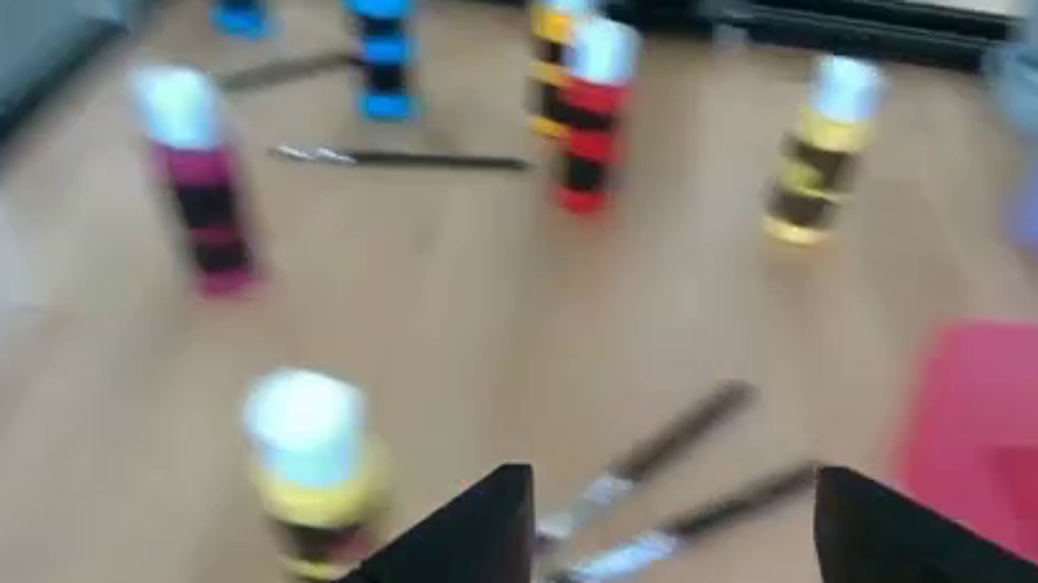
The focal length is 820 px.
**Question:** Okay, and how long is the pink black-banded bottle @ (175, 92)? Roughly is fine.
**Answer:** 0.10 meters.

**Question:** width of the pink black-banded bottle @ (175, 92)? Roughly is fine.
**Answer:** 0.03 meters.

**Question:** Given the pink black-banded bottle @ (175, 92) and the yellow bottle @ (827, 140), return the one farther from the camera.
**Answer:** The yellow bottle.

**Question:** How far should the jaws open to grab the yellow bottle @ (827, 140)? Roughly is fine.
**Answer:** 0.03 meters.

